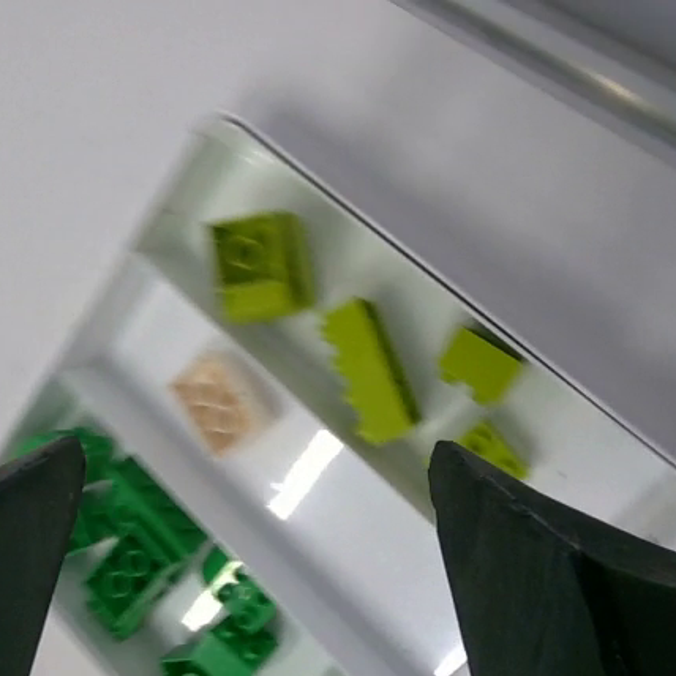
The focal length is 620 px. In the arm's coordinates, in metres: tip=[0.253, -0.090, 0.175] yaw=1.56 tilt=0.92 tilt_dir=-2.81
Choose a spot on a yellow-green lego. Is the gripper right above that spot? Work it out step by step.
Yellow-green lego: pixel (378, 390)
Going straight down, the gripper lands at: (391, 409)
Offset right in the picture ≈ -0.006 m
Offset up in the picture ≈ 0.008 m
Picture right, in the arm's axes = (cos(yaw), sin(yaw)) = (cos(1.56), sin(1.56)) = (0.011, 1.000)
Picture up, in the arm's axes = (-sin(yaw), cos(yaw)) = (-1.000, 0.011)
Move = offset right * picture right + offset up * picture up = -0.006 * (0.011, 1.000) + 0.008 * (-1.000, 0.011) = (-0.008, -0.006) m
Target = tip + move = (0.253, -0.090) + (-0.008, -0.006) = (0.245, -0.096) m
Distance to move = sqrt((-0.008)^2 + (-0.006)^2) = 0.010 m
Lined up (within 0.02 m)? 0.010 < 0.02, so yes
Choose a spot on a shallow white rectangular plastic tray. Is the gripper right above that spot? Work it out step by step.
Shallow white rectangular plastic tray: pixel (324, 514)
Going straight down, the gripper lands at: (391, 409)
Offset right in the picture ≈ -0.042 m
Offset up in the picture ≈ -0.057 m
Picture right, in the arm's axes = (cos(yaw), sin(yaw)) = (cos(1.56), sin(1.56)) = (0.011, 1.000)
Picture up, in the arm's axes = (-sin(yaw), cos(yaw)) = (-1.000, 0.011)
Move = offset right * picture right + offset up * picture up = -0.042 * (0.011, 1.000) + (-0.057) * (-1.000, 0.011) = (0.057, -0.043) m
Target = tip + move = (0.253, -0.090) + (0.057, -0.043) = (0.310, -0.133) m
Distance to move = sqrt(0.057^2 + (-0.043)^2) = 0.071 m
Lined up (within 0.02 m)? 0.071 >= 0.02, so no
